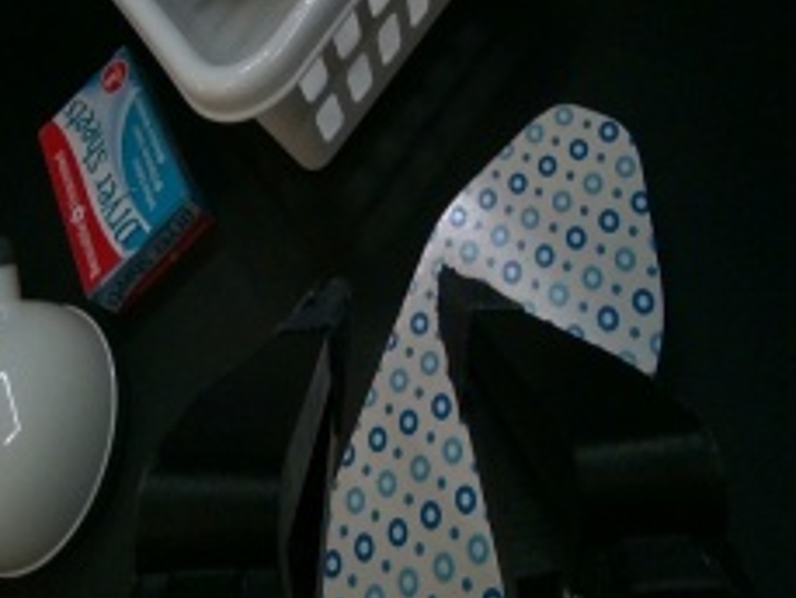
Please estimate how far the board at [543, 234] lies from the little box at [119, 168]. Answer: 28 centimeters
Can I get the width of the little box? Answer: 9 centimeters
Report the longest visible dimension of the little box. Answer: 13 centimeters
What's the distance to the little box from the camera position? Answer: 37 centimeters
